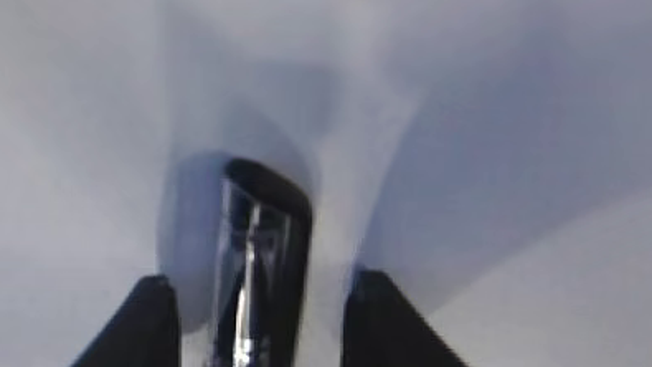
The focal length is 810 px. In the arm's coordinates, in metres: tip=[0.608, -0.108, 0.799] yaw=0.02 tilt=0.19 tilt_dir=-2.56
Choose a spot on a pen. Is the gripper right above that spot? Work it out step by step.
Pen: pixel (246, 343)
Spot straight below the gripper: (253, 297)
Gap right in the image ≈ 0.000 m
Gap up in the image ≈ -0.002 m
Image right, in the arm's axes = (cos(yaw), sin(yaw)) = (cos(0.02), sin(0.02)) = (1.000, 0.020)
Image up, in the arm's axes = (-sin(yaw), cos(yaw)) = (-0.020, 1.000)
Move = gap right × image right + gap up × image up = 0.000 × (1.000, 0.020) + (-0.002) × (-0.020, 1.000) = (0.000, -0.002) m
Goal = tip + move = (0.608, -0.108) + (0.000, -0.002) = (0.608, -0.110) m
Distance to move = √(0.000² + (-0.002)²) = 0.002 m
Lined up (within 0.02 m)? 0.002 < 0.02, so yes
